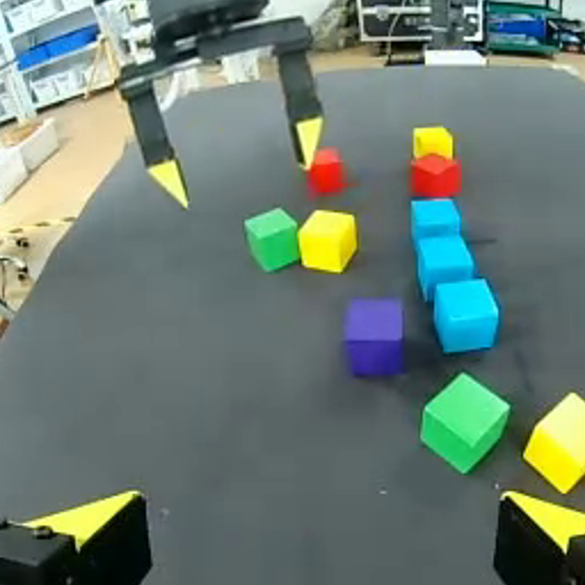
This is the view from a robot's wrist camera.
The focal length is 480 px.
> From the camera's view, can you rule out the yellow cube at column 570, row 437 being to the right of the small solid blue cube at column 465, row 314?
No.
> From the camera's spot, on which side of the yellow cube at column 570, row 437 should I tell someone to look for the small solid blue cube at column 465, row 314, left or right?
Left.
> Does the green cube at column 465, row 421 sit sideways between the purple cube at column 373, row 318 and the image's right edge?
Yes.
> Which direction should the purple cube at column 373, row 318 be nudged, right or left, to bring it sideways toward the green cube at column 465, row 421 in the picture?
Right.
